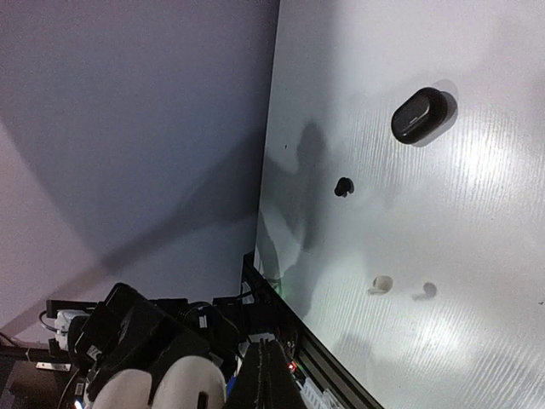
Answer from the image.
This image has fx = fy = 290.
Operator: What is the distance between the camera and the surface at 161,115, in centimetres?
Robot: 59.6 cm
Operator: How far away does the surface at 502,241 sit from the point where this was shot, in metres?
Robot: 0.173 m
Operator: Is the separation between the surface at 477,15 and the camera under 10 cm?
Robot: nope
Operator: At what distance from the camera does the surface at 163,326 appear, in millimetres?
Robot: 156 mm
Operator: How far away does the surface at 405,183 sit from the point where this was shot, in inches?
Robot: 10.8 in
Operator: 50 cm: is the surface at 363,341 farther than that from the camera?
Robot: nope
